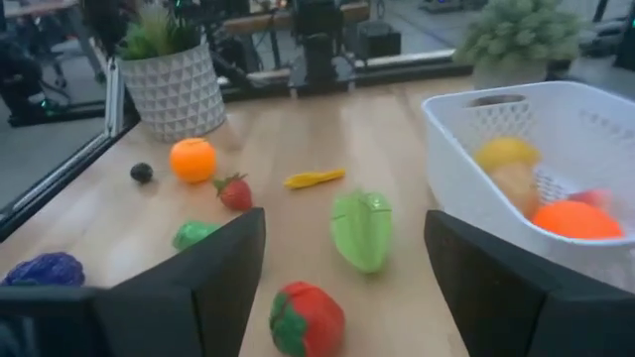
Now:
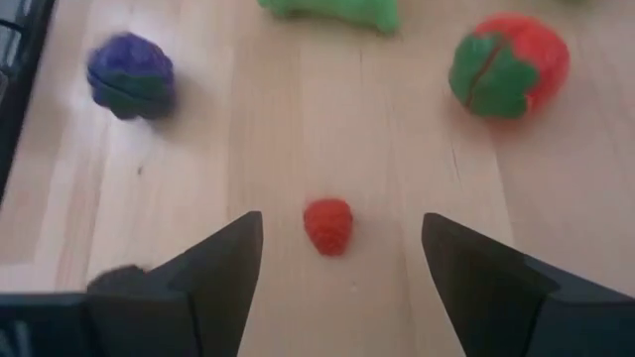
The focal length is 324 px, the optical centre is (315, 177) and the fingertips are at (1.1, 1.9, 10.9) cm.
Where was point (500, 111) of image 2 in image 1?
[291, 350]
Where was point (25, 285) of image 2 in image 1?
out of view
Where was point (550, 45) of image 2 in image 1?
[318, 303]
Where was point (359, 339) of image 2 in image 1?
out of view
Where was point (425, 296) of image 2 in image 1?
out of view
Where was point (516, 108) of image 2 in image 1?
[299, 349]
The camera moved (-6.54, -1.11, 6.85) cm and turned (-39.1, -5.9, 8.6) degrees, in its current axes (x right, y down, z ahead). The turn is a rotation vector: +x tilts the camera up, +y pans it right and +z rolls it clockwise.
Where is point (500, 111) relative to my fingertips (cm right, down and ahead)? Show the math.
Same point in image 1: (291, 350)
Lens distortion: small
With the camera's turn undone = (291, 350) rotated by (39.1, 5.9, -8.6) degrees = (334, 114)
Disparity in x = 334 − 500 = -166 px
Pixels from centre = 334 − 315 = 19 px
Depth = (focal length × move right − pixels from centre × move ahead) ÷ disparity = (324 × (-6.54) − 19 × 6.85) ÷ (-166) = (-2118.96 − 130.15) ÷ (-166) = -2249.11 ÷ (-166) = 13.5 cm
Right of the camera = (x − centre x) × depth ÷ focal length = (500 − 315) × 13.5 ÷ 324 = 7.7 cm
Down from the camera = (y − centre y) × depth ÷ focal length = (111 − 177) × 13.5 ÷ 324 = -2.8 cm
From the fingertips = (right, down, depth) − fingertips = (7.7, -2.8, 13.5) − (1.1, 1.9, 10.9) = (6.6, -4.7, 2.6) cm
Between the fingers? no
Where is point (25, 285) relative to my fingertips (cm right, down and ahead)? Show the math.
Same point in image 1: out of view, so can't triangulate
Depth ≈ 20.7 cm
Right of the camera ≈ -18.8 cm
Down from the camera ≈ 7.0 cm
From the fingertips = (right, down, depth) − fingertips = (-18.8, 7.0, 20.7) − (1.1, 1.9, 10.9) = (-19.9, 5.1, 9.8) cm
Between the fingers? no
